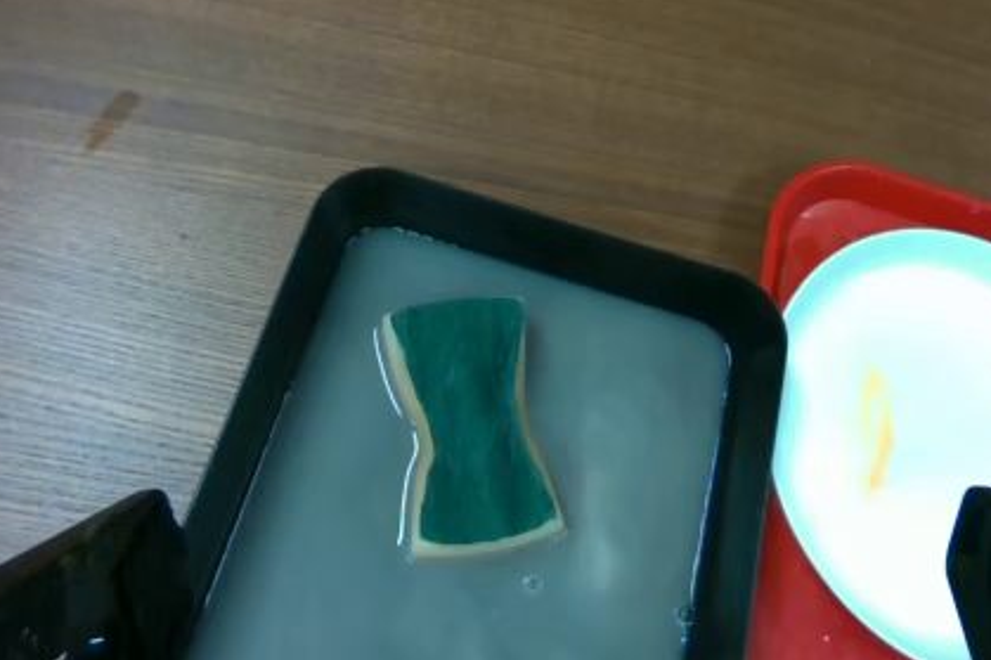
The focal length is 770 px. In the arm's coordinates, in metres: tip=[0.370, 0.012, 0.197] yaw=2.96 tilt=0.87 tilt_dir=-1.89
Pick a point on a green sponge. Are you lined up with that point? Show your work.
Green sponge: pixel (481, 509)
Where the gripper would land, going straight down: (468, 566)
Offset right in the picture ≈ 0.001 m
Offset up in the picture ≈ 0.017 m
Picture right, in the arm's axes = (cos(yaw), sin(yaw)) = (cos(2.96), sin(2.96)) = (-0.984, 0.181)
Picture up, in the arm's axes = (-sin(yaw), cos(yaw)) = (-0.181, -0.984)
Move = offset right · picture right + offset up · picture up = 0.001 · (-0.984, 0.181) + 0.017 · (-0.181, -0.984) = (-0.004, -0.017) m
Goal = tip + move = (0.370, 0.012) + (-0.004, -0.017) = (0.366, -0.005) m
Length of the move = √((-0.004)² + (-0.017)²) = 0.017 m
Lined up (within 0.02 m)? 0.017 < 0.02, so yes
